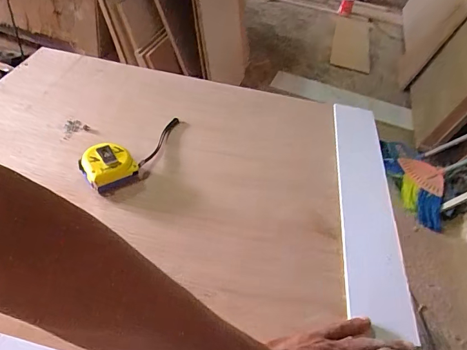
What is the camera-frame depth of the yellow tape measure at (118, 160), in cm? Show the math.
Edges: (80, 157), (178, 123)
Real span across the line of sight ≈ 14.9 cm
Span in pixels = sqrt((178 - 80)^2 + (157 - 123)^2) = 104 px
Focal length ≈ 380 px
Distance from the camera = focal length * real span / span in pixels = 380 * 14.9 / 104 = 54.4 cm
